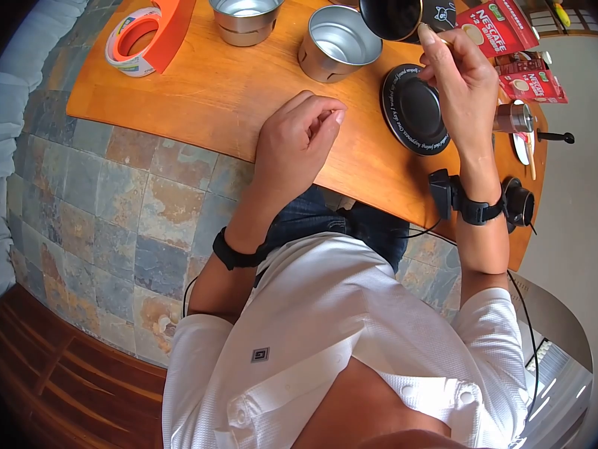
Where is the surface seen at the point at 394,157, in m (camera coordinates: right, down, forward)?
(0.136, -0.096, 0.297)

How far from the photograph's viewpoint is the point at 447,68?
4.82 inches

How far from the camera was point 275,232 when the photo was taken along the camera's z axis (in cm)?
49.8

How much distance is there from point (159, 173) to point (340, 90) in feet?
3.171

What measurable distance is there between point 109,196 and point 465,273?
1.401 m

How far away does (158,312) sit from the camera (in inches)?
43.06

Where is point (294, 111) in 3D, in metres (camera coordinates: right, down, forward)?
(-0.005, -0.104, 0.193)

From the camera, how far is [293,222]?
50.6cm

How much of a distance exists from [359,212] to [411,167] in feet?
0.870

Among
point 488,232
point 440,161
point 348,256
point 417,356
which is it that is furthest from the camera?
point 348,256

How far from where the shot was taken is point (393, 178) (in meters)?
0.305

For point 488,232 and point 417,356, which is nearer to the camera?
point 417,356

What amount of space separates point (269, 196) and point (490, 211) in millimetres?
250

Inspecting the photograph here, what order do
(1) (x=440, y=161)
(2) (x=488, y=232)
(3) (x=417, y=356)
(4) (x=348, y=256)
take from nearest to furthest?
(3) (x=417, y=356) < (2) (x=488, y=232) < (1) (x=440, y=161) < (4) (x=348, y=256)

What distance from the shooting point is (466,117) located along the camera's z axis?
13.8 centimetres

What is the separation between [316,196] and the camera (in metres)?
0.561

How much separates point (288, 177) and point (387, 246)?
15.76 inches

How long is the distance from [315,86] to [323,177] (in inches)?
4.79

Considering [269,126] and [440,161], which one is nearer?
[269,126]

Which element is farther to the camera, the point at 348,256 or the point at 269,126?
the point at 348,256

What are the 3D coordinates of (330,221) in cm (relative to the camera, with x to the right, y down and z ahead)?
(7.0, -0.6, 50.8)

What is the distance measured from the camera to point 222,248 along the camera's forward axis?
10.64 inches

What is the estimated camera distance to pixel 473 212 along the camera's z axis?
0.204 m
